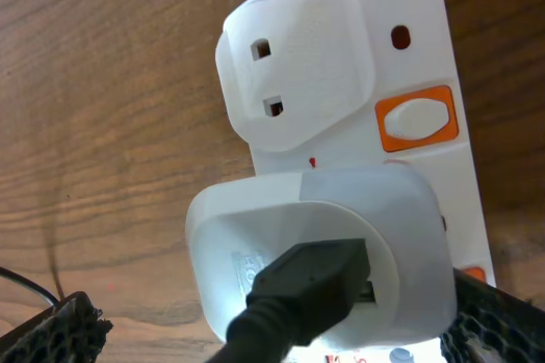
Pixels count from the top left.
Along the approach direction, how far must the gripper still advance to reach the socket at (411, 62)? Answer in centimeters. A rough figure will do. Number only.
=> 3
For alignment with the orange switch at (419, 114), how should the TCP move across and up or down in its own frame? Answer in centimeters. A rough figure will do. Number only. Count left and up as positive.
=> [-5, 5]
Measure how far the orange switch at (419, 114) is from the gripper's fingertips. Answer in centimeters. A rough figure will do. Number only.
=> 7
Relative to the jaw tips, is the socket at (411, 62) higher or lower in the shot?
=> higher
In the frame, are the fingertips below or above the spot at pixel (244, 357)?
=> above
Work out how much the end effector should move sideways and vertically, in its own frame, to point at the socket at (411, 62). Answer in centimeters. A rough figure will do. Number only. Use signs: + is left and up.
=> [-4, 6]
